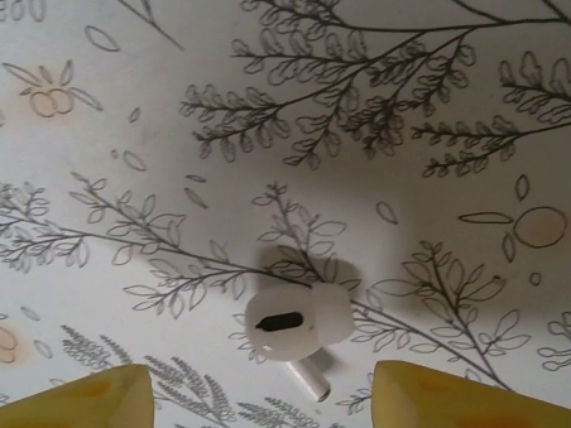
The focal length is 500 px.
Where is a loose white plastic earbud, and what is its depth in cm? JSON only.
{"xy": [291, 322], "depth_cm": 9.4}
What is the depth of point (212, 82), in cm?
8.8
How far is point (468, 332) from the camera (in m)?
0.10
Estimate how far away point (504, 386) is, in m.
0.11
